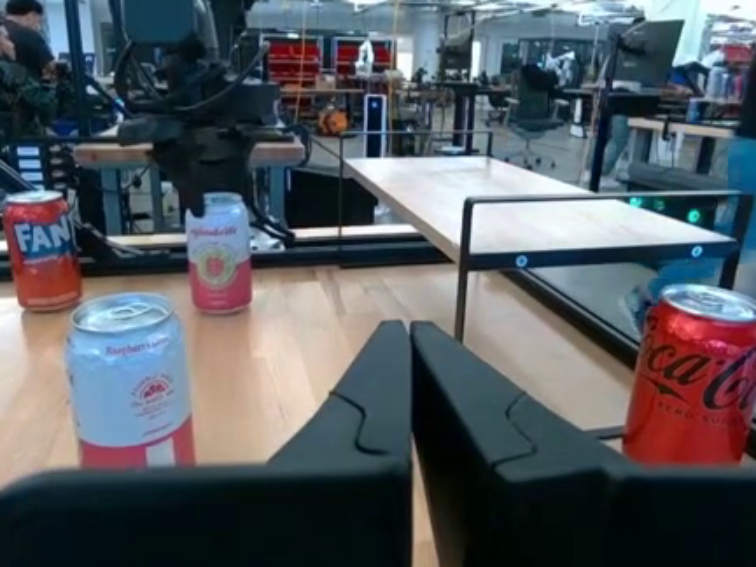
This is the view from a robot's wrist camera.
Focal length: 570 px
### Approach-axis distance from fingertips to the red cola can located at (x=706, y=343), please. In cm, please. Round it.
18 centimetres

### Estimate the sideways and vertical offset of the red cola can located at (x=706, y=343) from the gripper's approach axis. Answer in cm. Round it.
right 19 centimetres / down 10 centimetres

